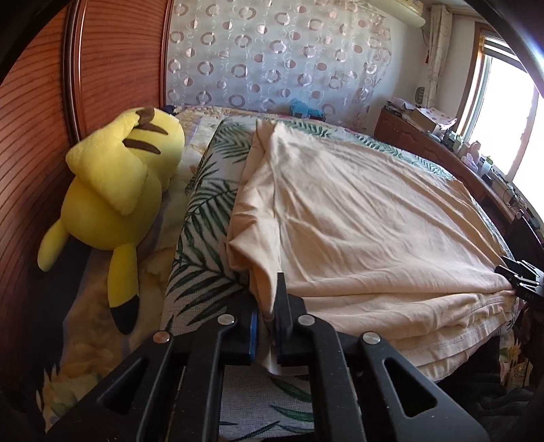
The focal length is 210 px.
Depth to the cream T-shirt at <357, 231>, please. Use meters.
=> About 0.167 meters
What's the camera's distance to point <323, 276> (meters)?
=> About 0.134 meters
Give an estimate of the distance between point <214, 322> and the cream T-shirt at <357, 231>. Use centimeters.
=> About 13.8 centimeters
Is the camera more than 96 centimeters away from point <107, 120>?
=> No
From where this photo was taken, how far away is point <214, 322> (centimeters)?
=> About 7.7 centimeters
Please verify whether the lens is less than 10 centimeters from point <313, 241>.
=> No
